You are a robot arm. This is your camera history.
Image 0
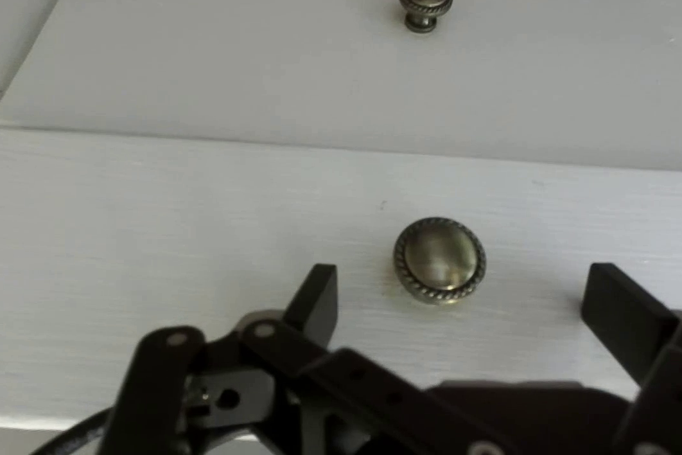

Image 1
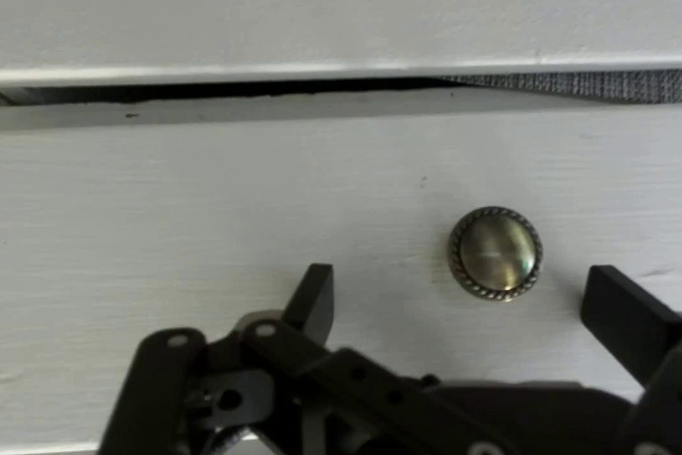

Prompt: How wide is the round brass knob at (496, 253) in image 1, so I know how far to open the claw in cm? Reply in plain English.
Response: Best guess: 3.1 centimetres.

